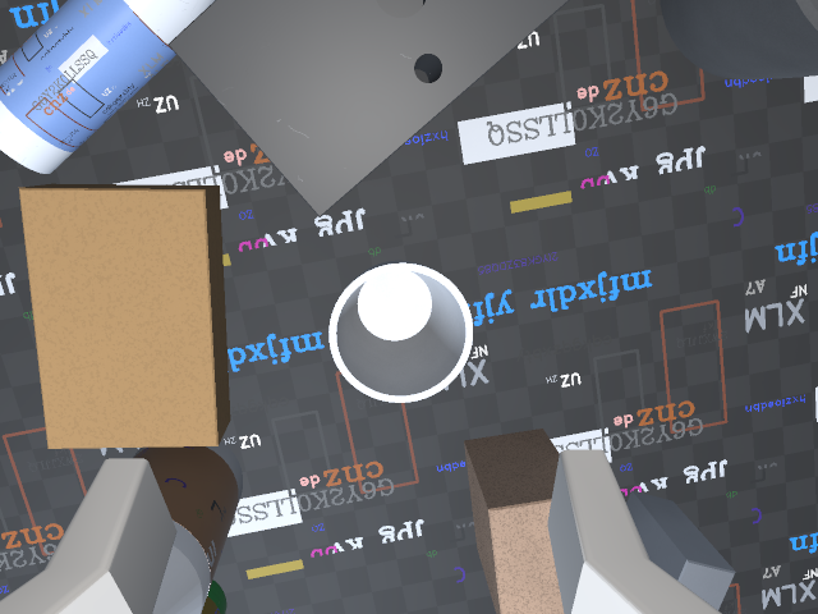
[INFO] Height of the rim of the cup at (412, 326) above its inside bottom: 2 inches
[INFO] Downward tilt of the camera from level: 76°
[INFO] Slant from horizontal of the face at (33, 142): 38°
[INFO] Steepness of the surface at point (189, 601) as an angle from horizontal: 59°
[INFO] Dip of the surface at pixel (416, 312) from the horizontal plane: 0°
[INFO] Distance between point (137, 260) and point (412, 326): 5 inches
